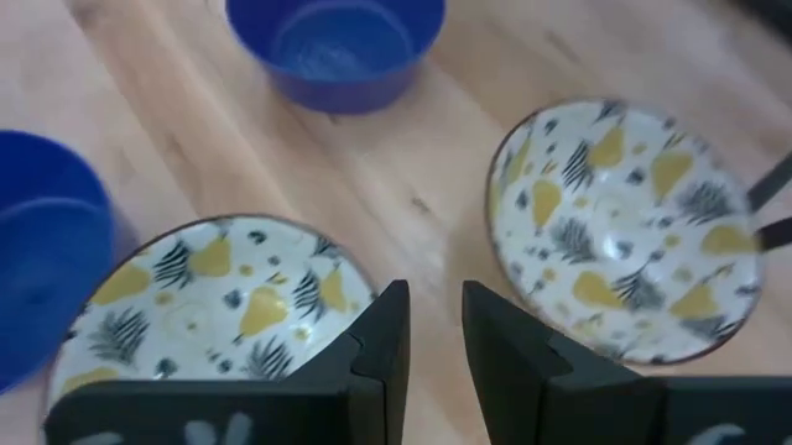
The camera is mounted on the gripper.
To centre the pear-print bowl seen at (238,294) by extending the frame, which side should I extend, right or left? left
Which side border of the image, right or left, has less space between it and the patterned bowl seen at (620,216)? right
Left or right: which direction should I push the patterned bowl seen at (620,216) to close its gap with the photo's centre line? left
